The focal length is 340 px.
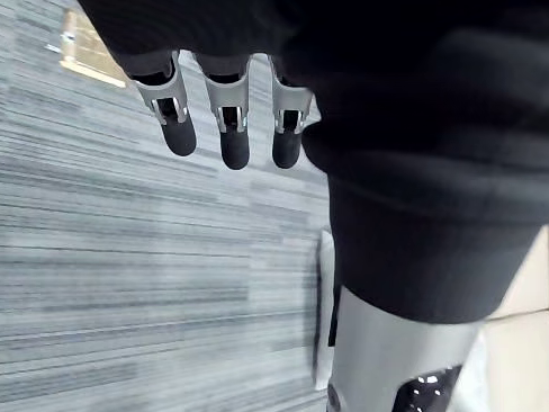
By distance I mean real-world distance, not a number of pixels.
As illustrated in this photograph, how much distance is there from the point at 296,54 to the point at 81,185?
0.583 m

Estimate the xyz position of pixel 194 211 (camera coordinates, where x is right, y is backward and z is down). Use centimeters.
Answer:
(-15.8, -68.7, 1.0)

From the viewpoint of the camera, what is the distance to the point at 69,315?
54.1 centimetres

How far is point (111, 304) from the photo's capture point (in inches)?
22.85

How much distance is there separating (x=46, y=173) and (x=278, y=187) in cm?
45.5

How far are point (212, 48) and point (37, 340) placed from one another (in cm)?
57.7

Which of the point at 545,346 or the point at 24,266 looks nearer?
the point at 24,266

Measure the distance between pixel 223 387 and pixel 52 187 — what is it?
0.484m

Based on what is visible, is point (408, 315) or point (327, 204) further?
point (327, 204)

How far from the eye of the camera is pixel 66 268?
1.782ft

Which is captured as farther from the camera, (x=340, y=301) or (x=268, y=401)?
(x=268, y=401)

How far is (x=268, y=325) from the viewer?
782 millimetres

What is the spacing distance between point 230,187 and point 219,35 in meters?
0.664

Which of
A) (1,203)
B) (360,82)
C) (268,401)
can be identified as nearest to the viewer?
(360,82)

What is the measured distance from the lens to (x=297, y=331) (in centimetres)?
83.3

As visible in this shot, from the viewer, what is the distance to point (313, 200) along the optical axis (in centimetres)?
89.8

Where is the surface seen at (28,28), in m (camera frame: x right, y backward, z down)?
(-0.360, -0.532, -0.261)

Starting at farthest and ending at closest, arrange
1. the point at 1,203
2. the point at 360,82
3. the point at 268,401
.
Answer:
1. the point at 268,401
2. the point at 1,203
3. the point at 360,82

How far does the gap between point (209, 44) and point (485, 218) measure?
3.08 inches

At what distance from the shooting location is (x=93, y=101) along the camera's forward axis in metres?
0.582

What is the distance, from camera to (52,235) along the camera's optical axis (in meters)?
0.534

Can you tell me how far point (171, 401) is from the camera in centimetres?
63.1

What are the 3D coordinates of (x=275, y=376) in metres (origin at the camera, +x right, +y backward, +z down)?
(0.003, -0.780, 0.391)
